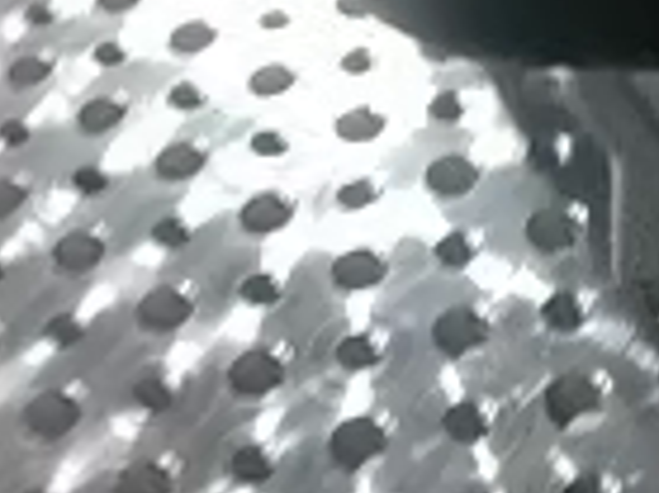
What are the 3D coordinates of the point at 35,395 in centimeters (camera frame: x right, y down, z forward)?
(-3.9, 2.0, 21.0)

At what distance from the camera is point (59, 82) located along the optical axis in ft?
0.824

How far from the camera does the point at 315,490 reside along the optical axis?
0.609ft

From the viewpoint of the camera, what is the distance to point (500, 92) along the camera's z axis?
219mm

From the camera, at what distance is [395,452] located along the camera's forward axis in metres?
0.185

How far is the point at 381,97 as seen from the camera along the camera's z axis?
0.226 m

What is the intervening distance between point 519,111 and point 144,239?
5.9cm

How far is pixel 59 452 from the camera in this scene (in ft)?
0.663

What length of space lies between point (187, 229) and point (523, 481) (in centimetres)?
7.0

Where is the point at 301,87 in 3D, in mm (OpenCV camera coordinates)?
(-4, -25, 233)

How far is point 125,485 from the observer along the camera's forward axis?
19.5 centimetres

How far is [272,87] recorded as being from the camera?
9.24 inches

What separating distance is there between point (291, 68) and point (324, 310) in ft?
0.166

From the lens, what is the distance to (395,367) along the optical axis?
0.633 feet

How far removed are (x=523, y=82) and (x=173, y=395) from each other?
0.069 meters

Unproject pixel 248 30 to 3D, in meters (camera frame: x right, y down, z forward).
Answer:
(-0.013, -0.036, 0.245)
